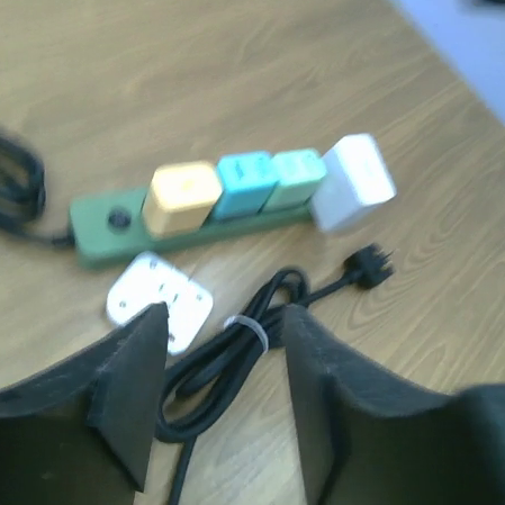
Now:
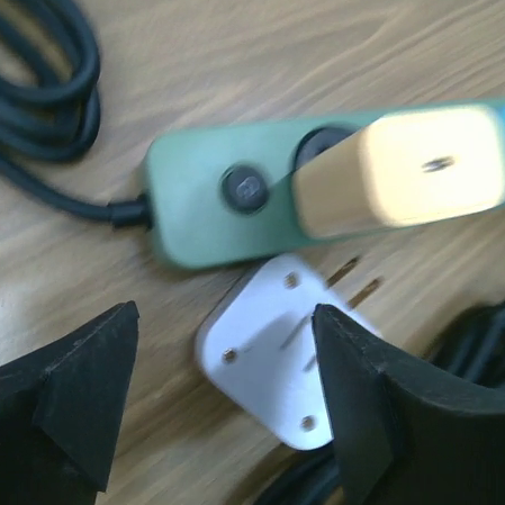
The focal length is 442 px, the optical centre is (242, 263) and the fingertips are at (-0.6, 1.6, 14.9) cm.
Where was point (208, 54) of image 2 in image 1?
[100, 166]
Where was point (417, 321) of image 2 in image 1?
[237, 291]
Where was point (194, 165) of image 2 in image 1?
[92, 211]
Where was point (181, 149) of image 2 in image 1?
[86, 204]
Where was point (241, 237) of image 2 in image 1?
[119, 241]
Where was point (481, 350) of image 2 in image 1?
[267, 294]
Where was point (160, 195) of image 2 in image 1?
[77, 226]
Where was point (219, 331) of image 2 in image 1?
[115, 291]
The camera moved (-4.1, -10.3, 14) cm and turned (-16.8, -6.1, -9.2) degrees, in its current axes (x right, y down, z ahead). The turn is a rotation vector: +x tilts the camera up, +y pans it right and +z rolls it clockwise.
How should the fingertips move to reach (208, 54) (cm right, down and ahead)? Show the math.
Same point in image 1: (100, 166)
Lens distortion: small
Without the rotation = (100, 166) rotated by (16.8, 6.1, 9.2) degrees = (166, 1)
Parallax in y = 1 - 54 = -53 px
Pixels from centre = 1 - 263 = -262 px
Depth = (focal length * move down - pixels from centre * move ahead) / parallax = (442 * (-10.3) - (-262) * 14) / (-53) = (-4552.6 - (-3668)) / (-53) = -884.6 / (-53) = 16.7 cm
Right of the camera = (x - centre x) * depth / focal length = (208 - 242) * 16.7 / 442 = -1.3 cm
Down from the camera = (y - centre y) * depth / focal length = (54 - 263) * 16.7 / 442 = -7.9 cm
From the fingertips = (right, down, depth) - fingertips = (-1.3, -7.9, 16.7) - (-0.6, 1.6, 14.9) = (-0.7, -9.5, 1.8) cm
Is that point where the fingertips would close? no
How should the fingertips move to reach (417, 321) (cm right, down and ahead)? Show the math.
Same point in image 1: (237, 291)
Lens distortion: small
Without the rotation = (237, 291) rotated by (16.8, 6.1, 9.2) degrees = (291, 163)
Parallax in y = 163 - 321 = -158 px
Pixels from centre = 163 - 263 = -100 px
Depth = (focal length * move down - pixels from centre * move ahead) / parallax = (442 * (-10.3) - (-100) * 14) / (-158) = (-4552.6 - (-1400)) / (-158) = -3152.6 / (-158) = 20.0 cm
Right of the camera = (x - centre x) * depth / focal length = (417 - 242) * 20.0 / 442 = 7.9 cm
Down from the camera = (y - centre y) * depth / focal length = (321 - 263) * 20.0 / 442 = 2.6 cm
From the fingertips = (right, down, depth) - fingertips = (7.9, 2.6, 20.0) - (-0.6, 1.6, 14.9) = (8.5, 1.0, 5.1) cm
Is that point where the fingertips would close? no
